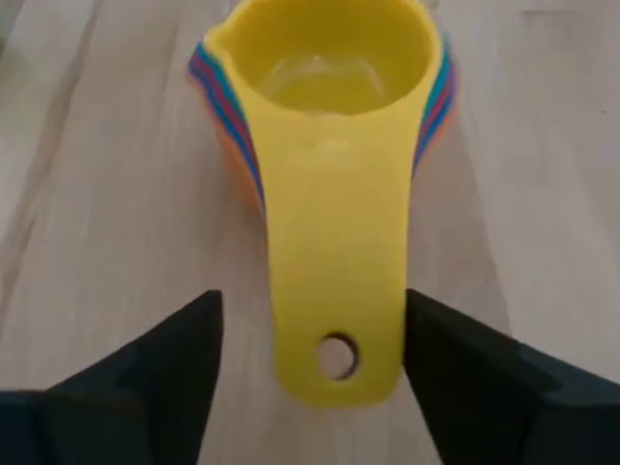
(1) Is the yellow cup located at (336, 78) sitting left or right of the fingertips?
A. left
B. right
Solution: B.
(2) up/down in my cam frame to face the yellow cup located at (336, 78)
A. down
B. up
Solution: B.
(3) What is the depth gap between the gripper fingertips and the yellow cup located at (336, 78), along the approach direction only?
A. 63 millimetres
B. 131 millimetres
Solution: A.
